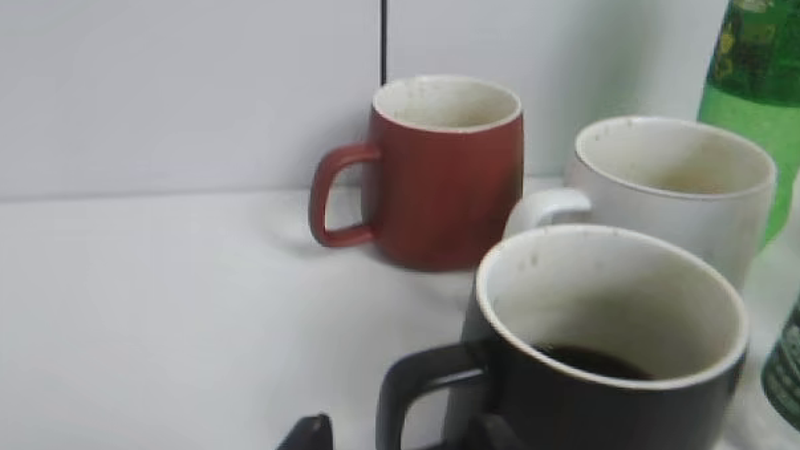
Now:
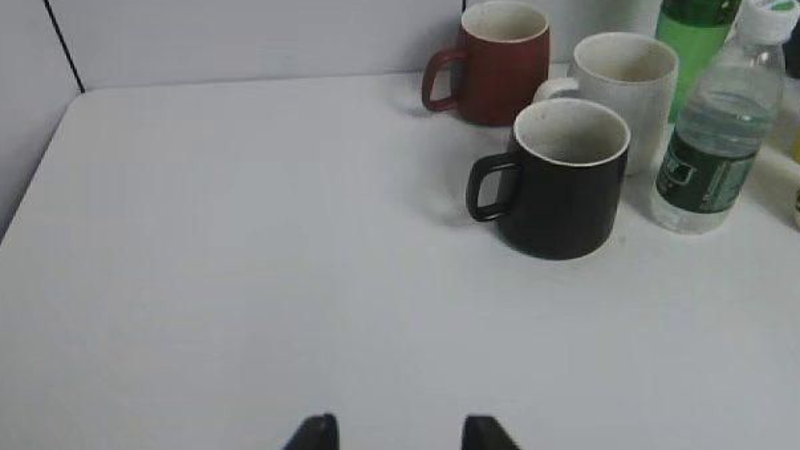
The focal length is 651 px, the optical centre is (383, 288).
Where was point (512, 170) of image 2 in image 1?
[475, 384]
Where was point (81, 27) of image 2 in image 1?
out of view
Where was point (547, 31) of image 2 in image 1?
[519, 116]
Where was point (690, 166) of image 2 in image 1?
out of view
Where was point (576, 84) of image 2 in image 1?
[586, 199]
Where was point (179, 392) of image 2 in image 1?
out of view
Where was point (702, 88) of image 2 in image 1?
out of view
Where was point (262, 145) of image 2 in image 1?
[8, 311]
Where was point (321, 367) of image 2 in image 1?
out of view
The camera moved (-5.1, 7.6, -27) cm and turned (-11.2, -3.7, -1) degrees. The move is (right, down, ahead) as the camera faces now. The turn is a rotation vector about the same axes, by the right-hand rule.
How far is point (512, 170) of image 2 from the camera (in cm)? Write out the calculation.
In image 1: (475, 384)
Lens distortion: small
With the camera's turn undone = (475, 384) rotated by (11.2, 3.7, 1) degrees = (517, 258)
Disparity in y = 258 - 170 = 88 px
Pixels from centre = 258 - 288 = -30 px
Depth = (focal length × move down - pixels from centre × move ahead) / disparity = (651 × 7.6 - (-30) × (-27)) / 88 = (4947.6 - 810) / 88 = 4137.6 / 88 = 47.0 cm
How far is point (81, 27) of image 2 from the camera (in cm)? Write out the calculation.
In image 1: out of view, so can't triangulate
Depth ≈ 62.8 cm
